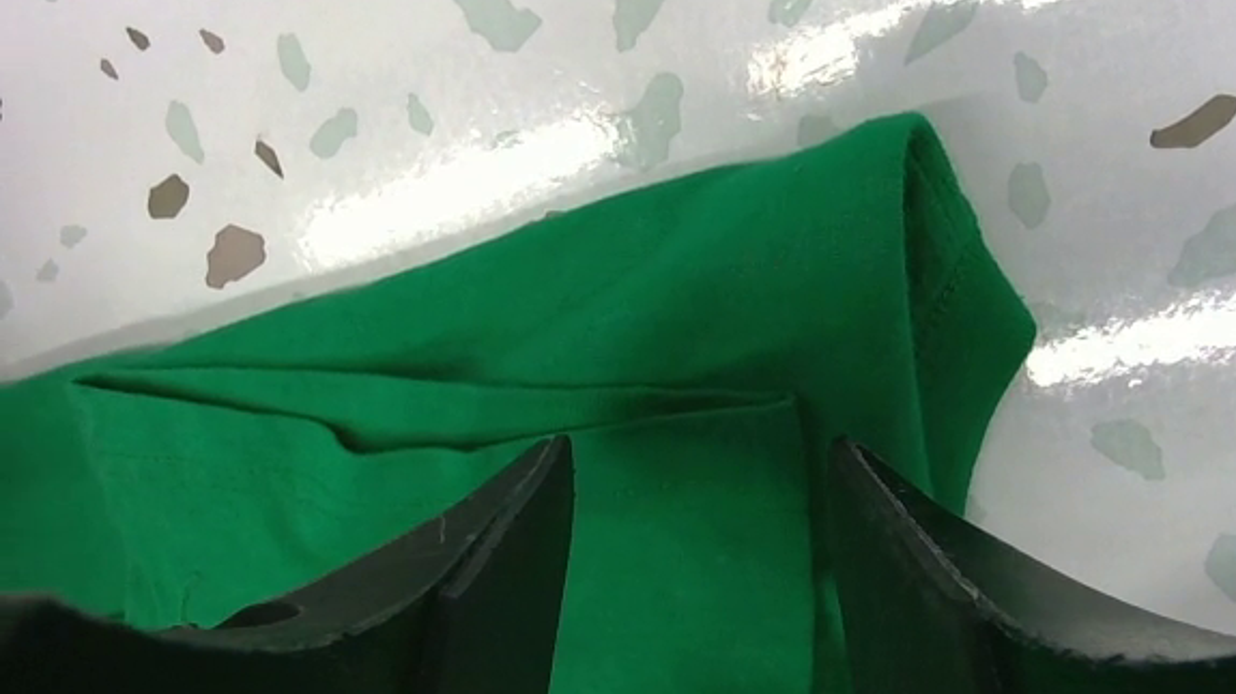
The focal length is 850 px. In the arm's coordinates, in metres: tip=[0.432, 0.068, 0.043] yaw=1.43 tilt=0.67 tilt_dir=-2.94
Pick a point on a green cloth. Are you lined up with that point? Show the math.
Green cloth: pixel (727, 319)
Where the gripper would land if it went straight down: (708, 446)
Offset right in the image ≈ 0.004 m
Offset up in the image ≈ 0.025 m
Image right, in the arm's axes = (cos(yaw), sin(yaw)) = (cos(1.43), sin(1.43)) = (0.140, 0.990)
Image up, in the arm's axes = (-sin(yaw), cos(yaw)) = (-0.990, 0.140)
Move = offset right × image right + offset up × image up = 0.004 × (0.140, 0.990) + 0.025 × (-0.990, 0.140) = (-0.024, 0.007) m
Goal = tip + move = (0.432, 0.068) + (-0.024, 0.007) = (0.408, 0.075) m
Length of the move = √((-0.024)² + 0.007²) = 0.025 m
Lined up (within 0.02 m)? 0.025 ≥ 0.02, so no
